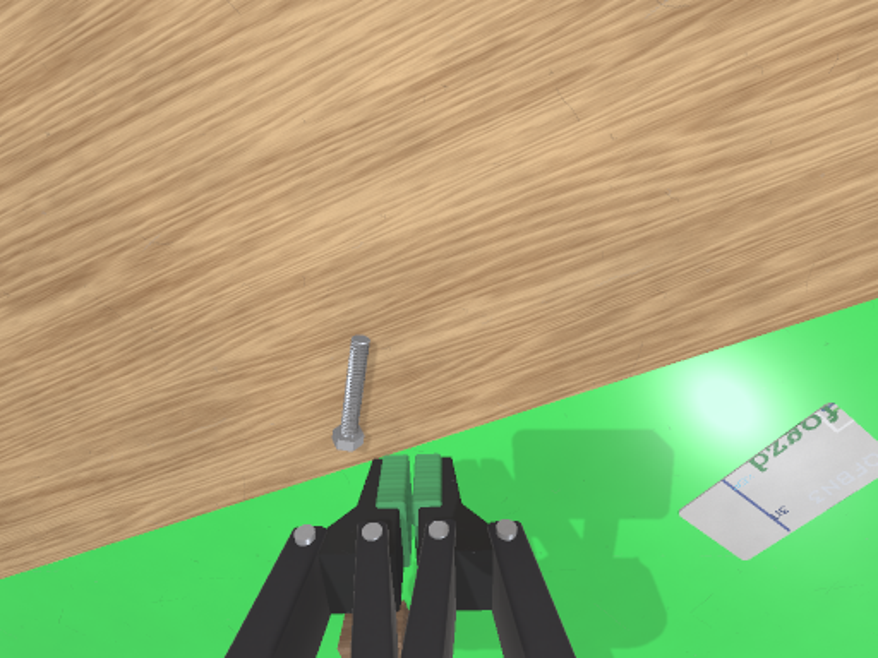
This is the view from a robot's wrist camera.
The range from the camera to the card is 22.4 cm.
Using the gripper's own axes, the move from the fingertips to the point at (751, 300) is 13.2 cm right, 2.8 cm up and 7.1 cm forward.
For the fingertips to be even with the bolt, the arm must advance 6.6 cm.
